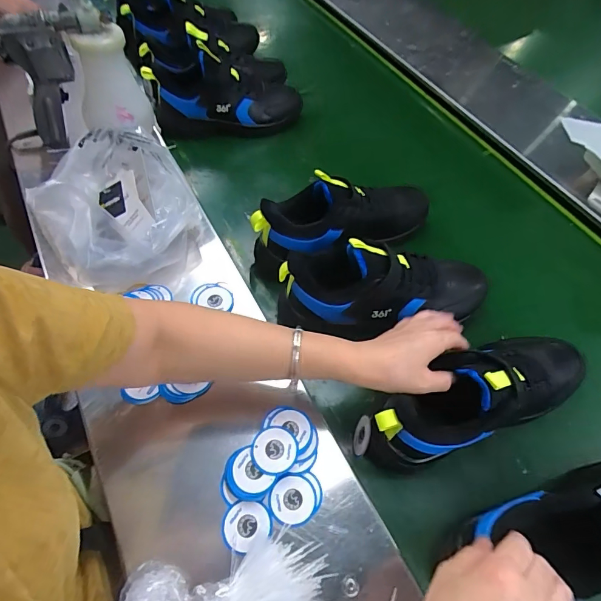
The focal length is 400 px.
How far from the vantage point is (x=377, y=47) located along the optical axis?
2.988ft

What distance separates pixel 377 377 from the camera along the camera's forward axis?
392mm

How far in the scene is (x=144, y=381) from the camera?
0.392m

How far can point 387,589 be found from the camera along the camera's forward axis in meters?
0.380

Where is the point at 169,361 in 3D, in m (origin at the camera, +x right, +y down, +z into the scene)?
(-0.126, 0.058, 0.382)

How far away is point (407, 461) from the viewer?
0.435 metres

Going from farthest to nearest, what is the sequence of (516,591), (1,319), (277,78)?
(277,78) → (516,591) → (1,319)

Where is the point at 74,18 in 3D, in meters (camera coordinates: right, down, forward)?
(-0.299, -0.373, 0.530)

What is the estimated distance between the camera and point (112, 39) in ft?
1.800

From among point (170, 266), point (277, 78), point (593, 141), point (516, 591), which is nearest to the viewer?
point (516, 591)

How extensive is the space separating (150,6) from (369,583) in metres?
1.011

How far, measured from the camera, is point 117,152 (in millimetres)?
565

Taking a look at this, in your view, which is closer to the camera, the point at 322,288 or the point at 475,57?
the point at 322,288

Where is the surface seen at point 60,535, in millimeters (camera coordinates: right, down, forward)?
(-167, 163, 279)

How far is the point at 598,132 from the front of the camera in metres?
0.638

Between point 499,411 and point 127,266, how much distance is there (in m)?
0.459

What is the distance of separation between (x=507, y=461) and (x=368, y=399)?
176mm

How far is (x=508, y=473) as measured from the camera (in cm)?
46.9

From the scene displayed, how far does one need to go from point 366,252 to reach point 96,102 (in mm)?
484

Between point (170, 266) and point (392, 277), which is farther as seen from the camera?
point (170, 266)

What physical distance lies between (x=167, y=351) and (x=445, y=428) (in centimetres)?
28.5

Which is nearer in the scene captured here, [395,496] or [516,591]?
[516,591]

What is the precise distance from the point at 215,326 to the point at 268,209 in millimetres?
190
